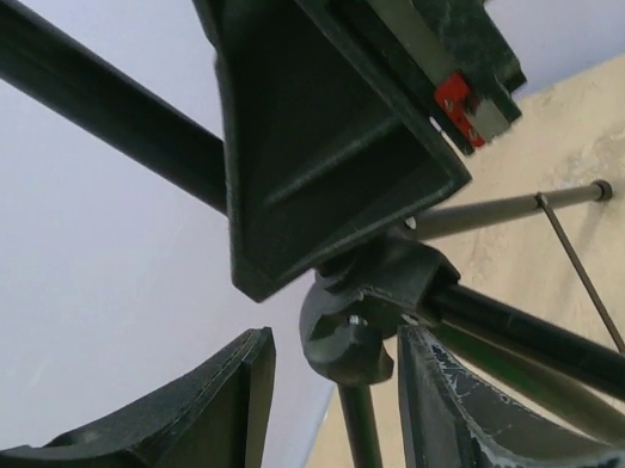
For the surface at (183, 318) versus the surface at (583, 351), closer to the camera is the surface at (583, 351).
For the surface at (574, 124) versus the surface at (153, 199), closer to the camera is the surface at (574, 124).
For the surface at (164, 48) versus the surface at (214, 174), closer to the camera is the surface at (214, 174).
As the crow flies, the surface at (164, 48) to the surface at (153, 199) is 7.0 inches.
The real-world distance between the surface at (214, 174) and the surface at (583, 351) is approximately 4.6 inches.
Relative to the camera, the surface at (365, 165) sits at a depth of 5.3 inches.
